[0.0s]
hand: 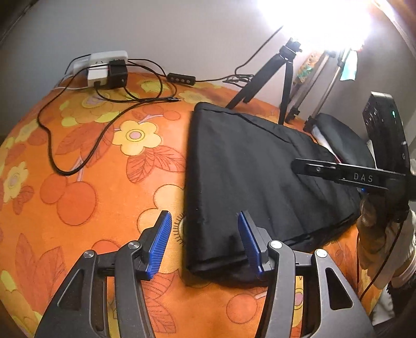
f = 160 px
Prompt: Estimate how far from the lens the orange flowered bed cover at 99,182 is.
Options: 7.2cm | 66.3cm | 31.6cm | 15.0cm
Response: 15.0cm

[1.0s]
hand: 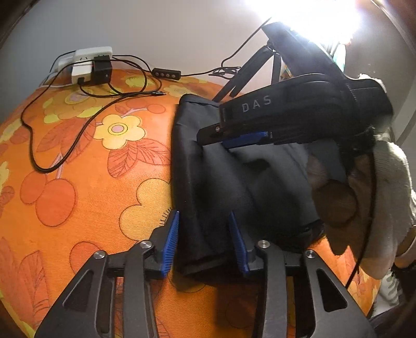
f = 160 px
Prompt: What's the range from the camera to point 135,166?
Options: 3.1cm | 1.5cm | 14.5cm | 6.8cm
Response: 14.5cm

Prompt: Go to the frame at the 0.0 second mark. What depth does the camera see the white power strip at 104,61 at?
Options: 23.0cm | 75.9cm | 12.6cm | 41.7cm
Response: 23.0cm

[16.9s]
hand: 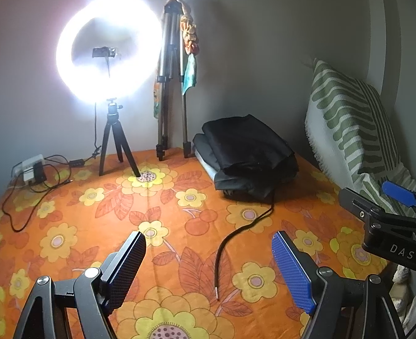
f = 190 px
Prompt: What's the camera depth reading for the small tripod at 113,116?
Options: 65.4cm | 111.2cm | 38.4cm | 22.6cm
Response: 38.4cm

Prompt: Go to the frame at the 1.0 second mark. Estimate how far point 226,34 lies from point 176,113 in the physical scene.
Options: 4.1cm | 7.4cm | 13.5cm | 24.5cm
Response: 24.5cm

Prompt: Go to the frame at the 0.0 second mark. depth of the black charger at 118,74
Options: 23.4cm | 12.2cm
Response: 23.4cm

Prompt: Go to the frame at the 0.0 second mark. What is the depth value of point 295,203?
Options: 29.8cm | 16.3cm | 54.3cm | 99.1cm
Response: 16.3cm

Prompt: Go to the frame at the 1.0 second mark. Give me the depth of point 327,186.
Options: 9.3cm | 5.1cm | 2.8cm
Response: 9.3cm

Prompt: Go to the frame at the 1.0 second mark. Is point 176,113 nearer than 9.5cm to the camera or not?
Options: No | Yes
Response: No

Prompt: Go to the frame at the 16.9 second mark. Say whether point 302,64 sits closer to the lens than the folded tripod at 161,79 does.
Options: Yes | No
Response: No

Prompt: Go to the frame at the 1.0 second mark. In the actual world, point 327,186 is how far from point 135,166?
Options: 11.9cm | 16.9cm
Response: 16.9cm

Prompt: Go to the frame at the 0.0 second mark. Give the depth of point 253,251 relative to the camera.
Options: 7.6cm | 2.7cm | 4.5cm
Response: 7.6cm

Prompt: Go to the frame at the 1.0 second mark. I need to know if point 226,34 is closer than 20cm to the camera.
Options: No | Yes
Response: No

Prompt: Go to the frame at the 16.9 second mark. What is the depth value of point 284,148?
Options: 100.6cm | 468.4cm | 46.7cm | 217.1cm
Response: 46.7cm

